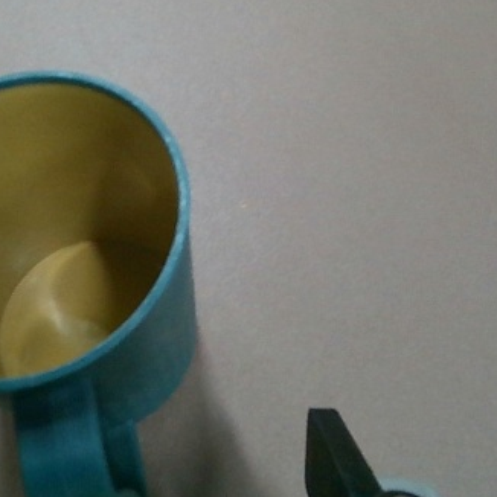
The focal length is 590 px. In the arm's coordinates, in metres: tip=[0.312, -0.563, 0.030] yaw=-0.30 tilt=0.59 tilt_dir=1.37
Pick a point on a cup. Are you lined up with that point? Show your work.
Cup: pixel (20, 255)
Spot straight below the gripper: (138, 440)
Offset right in the image ≈ -0.044 m
Offset up in the image ≈ 0.064 m
Image right, in the arm's axes = (cos(yaw), sin(yaw)) = (cos(-0.30), sin(-0.30)) = (0.955, -0.296)
Image up, in the arm's axes = (-sin(yaw), cos(yaw)) = (0.296, 0.955)
Move = offset right × image right + offset up × image up = -0.044 × (0.955, -0.296) + 0.064 × (0.296, 0.955) = (-0.023, 0.074) m
New position = tip + move = (0.312, -0.563) + (-0.023, 0.074) = (0.289, -0.489) m
Length of the move = √((-0.023)² + 0.074²) = 0.077 m
Lined up (within 0.02 m)? 0.077 ≥ 0.02, so no
